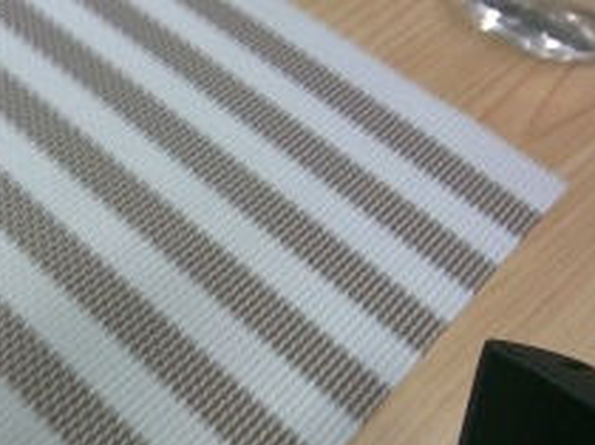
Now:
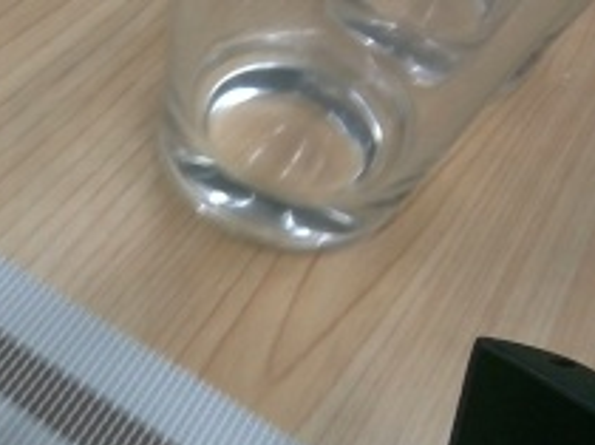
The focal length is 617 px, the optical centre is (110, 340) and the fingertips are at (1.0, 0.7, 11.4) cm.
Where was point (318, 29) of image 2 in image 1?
out of view
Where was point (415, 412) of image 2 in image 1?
out of view
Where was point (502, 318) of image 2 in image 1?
out of view
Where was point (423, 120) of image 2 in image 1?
out of view
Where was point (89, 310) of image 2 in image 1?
[392, 69]
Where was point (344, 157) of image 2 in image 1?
out of view
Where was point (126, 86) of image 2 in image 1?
out of view
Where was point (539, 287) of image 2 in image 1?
out of view
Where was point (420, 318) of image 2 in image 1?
out of view
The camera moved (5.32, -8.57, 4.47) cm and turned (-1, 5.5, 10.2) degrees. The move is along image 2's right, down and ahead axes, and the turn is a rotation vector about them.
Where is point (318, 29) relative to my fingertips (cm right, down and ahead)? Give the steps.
Same point in image 1: out of view, so can't triangulate
Depth by eye ≈ 16.6 cm
Right of the camera = (x - centre x) * depth / focal length = (318 - 110) * 16.6 / 617 = 5.6 cm
Down from the camera = (y - centre y) * depth / focal length = (29 - 340) * 16.6 / 617 = -8.4 cm
Offset = (right, down, depth) - fingertips = (5.6, -8.4, 16.6) - (1.0, 0.7, 11.4) = (4.6, -9.1, 5.2) cm
If I closed now, would that point be between the fingertips? no
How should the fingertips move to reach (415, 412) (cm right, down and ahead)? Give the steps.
Same point in image 1: out of view, so can't triangulate
Depth by eye ≈ 13.0 cm
Right of the camera = (x - centre x) * depth / focal length = (415 - 110) * 13.0 / 617 = 6.4 cm
Down from the camera = (y - centre y) * depth / focal length = (412 - 340) * 13.0 / 617 = 1.5 cm
Offset = (right, down, depth) - fingertips = (6.4, 1.5, 13.0) - (1.0, 0.7, 11.4) = (5.4, 0.8, 1.6) cm
If I closed now, would that point be between the fingertips? no
